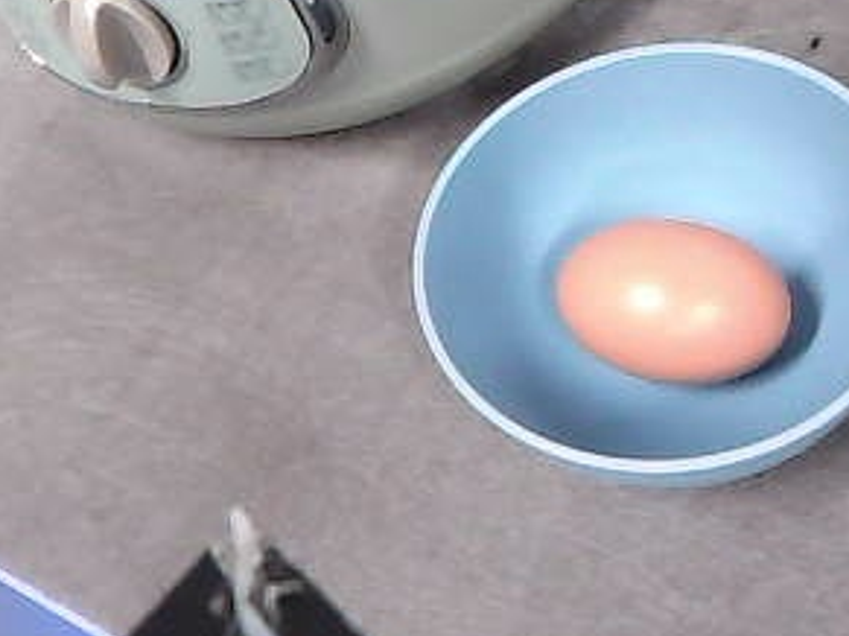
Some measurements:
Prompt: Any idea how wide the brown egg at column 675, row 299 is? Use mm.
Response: 58 mm

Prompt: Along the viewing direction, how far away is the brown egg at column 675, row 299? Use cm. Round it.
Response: 33 cm

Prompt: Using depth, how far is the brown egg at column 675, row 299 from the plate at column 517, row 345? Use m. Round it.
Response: 0.05 m

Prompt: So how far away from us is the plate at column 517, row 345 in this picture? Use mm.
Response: 360 mm

